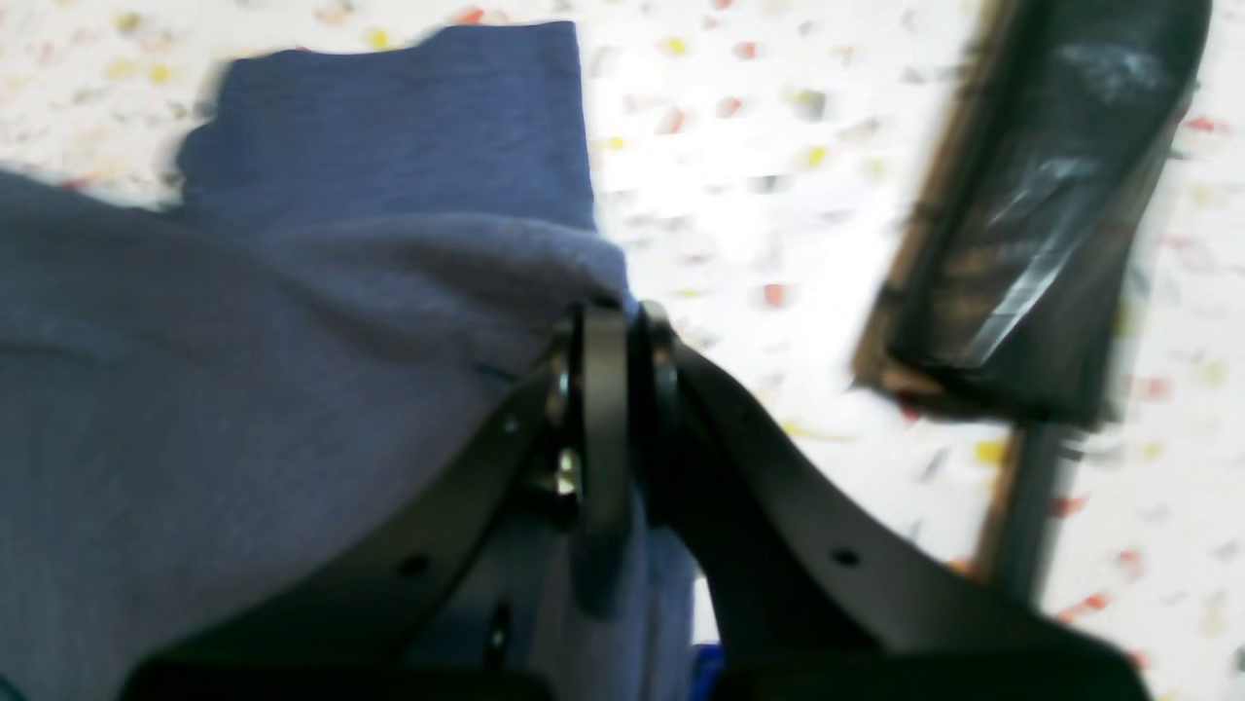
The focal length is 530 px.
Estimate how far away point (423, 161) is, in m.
0.20
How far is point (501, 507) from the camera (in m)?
0.07
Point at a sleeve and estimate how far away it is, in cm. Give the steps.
Position in the image: (409, 117)
Endpoints: (184, 144), (583, 126)
Apparent size = √((583 - 184)² + (144 - 126)²) = 399 px
Real size ≈ 15.6 cm
Depth = focal length · real size / apparent size = 530 · 15.6 / 399 = 20.7 cm
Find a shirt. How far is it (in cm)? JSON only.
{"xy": [244, 370], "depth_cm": 18.6}
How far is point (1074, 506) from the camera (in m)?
0.20
